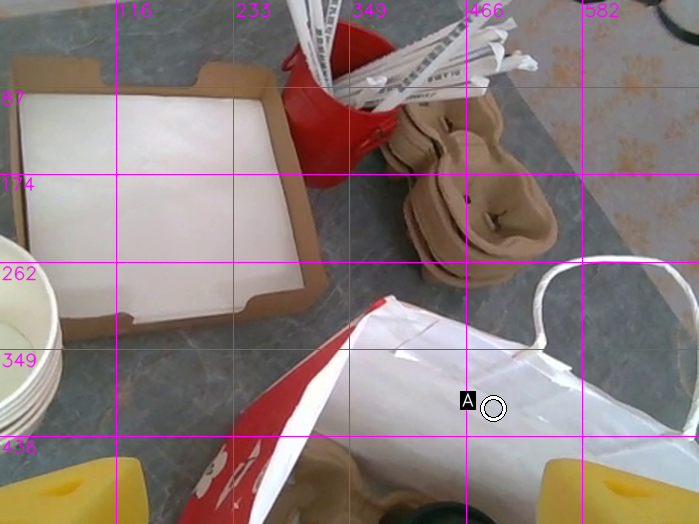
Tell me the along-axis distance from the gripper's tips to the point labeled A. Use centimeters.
15.9
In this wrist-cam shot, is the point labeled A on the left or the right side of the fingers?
right
